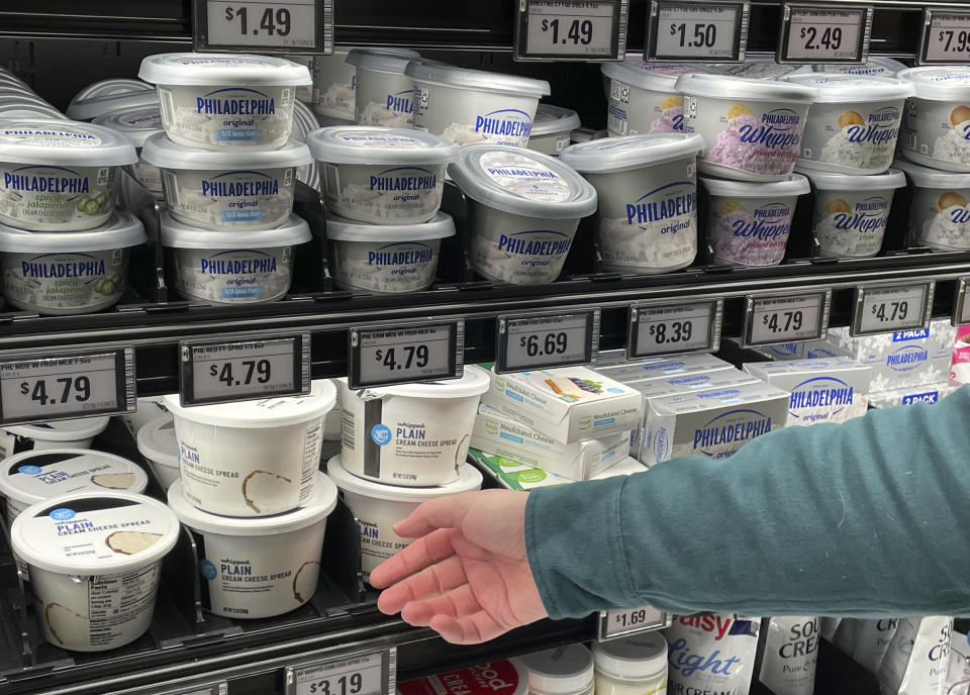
Q: Can you tell me which is farther away, pixel column 668, row 486 or the tub lid at column 261, row 408?
A: The tub lid at column 261, row 408
Q: Can you tell me which is farther away, the cream cheese tub at column 251, row 452 or pixel column 154, row 336?
A: The cream cheese tub at column 251, row 452
Q: Can you tell me which is farther away, pixel column 879, row 301 or pixel column 609, row 15?
A: Pixel column 879, row 301
Q: Based on this photo, what's the distance between pixel column 609, row 15 and the tub lid at column 261, row 408?
A: 35.4 cm
